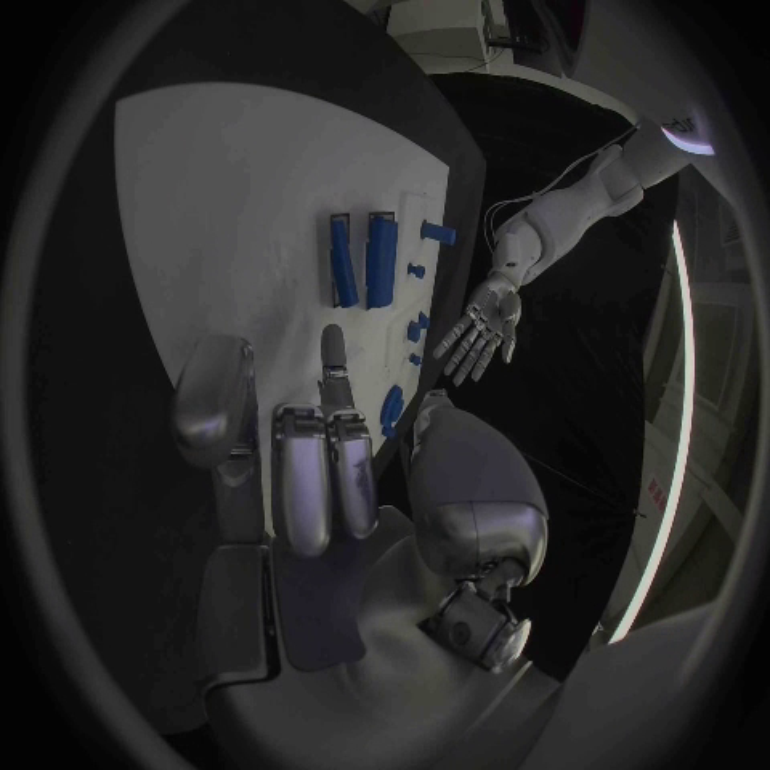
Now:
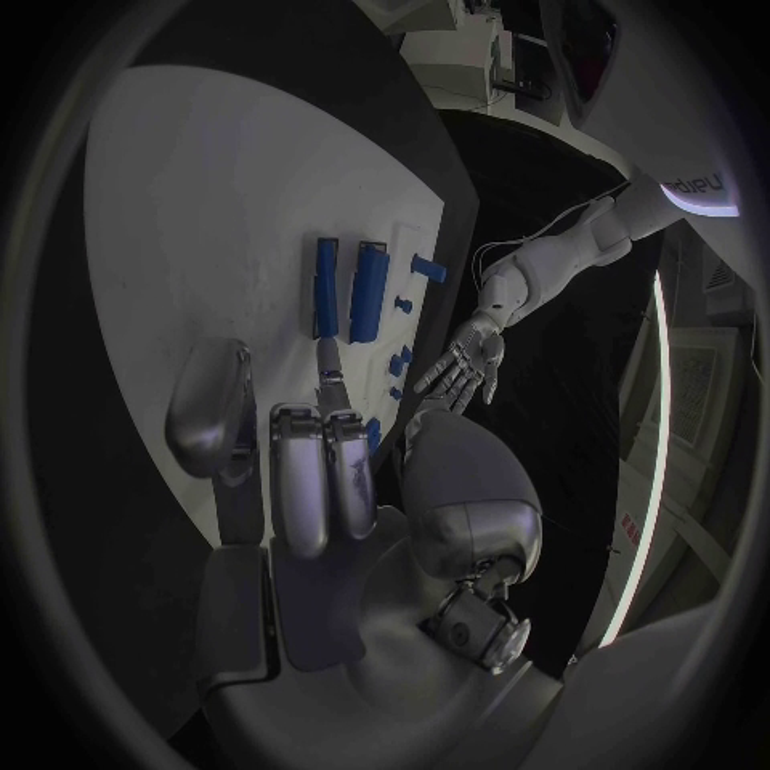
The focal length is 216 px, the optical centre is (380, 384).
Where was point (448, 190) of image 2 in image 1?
[452, 154]
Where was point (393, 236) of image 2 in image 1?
[401, 205]
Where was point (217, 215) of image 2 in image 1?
[239, 206]
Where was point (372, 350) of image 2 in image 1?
[390, 317]
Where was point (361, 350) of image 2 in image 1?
[379, 316]
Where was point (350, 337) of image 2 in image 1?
[367, 304]
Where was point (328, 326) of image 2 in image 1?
[347, 294]
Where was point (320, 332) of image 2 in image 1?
[340, 300]
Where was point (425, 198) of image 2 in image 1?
[430, 165]
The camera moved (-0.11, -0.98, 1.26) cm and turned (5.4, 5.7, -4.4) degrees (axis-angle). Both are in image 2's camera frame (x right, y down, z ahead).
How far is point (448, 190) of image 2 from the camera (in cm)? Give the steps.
Same point in image 1: (452, 154)
Lens distortion: too large to triangulate
Depth ≈ 29.9 cm
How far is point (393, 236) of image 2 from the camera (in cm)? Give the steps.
Same point in image 1: (401, 205)
Lens distortion: too large to triangulate
Depth ≈ 20.5 cm
